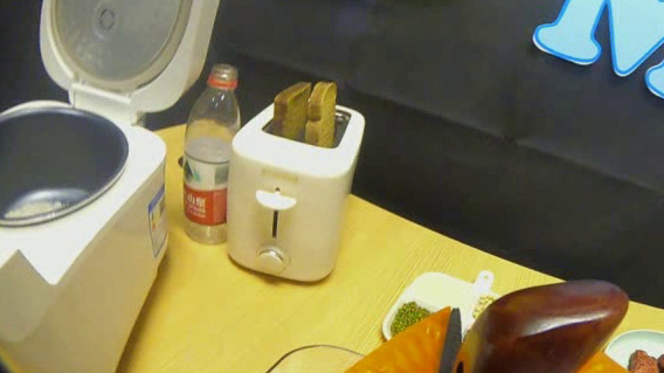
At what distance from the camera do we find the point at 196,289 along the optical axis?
0.365 m

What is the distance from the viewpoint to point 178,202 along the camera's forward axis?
1.609 feet

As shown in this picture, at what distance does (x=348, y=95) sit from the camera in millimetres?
641

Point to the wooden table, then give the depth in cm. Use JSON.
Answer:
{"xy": [222, 334], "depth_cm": 32.1}

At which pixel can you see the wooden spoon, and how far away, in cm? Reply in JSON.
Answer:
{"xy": [525, 356], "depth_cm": 5.9}

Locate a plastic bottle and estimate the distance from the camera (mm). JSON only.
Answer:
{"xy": [207, 159], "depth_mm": 375}

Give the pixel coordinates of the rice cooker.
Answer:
[59,239]

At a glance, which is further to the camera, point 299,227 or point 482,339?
point 299,227

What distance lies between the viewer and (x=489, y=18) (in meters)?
0.492

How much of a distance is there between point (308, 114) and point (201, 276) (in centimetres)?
22.6

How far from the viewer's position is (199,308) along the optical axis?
1.127ft

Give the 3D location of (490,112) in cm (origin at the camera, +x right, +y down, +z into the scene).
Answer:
(24.3, -13.1, 54.0)

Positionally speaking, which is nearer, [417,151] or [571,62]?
[571,62]

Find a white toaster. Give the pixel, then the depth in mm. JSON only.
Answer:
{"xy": [292, 193], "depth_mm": 341}

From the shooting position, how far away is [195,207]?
402 millimetres

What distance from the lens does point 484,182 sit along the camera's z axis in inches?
22.88

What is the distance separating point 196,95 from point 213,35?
14.7cm

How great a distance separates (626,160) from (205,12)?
61.5cm

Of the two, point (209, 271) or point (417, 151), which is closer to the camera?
point (209, 271)

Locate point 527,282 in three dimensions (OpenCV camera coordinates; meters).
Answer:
(0.260, 0.159, 0.461)

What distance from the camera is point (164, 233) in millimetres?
337

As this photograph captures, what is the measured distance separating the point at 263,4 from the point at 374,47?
0.272 meters
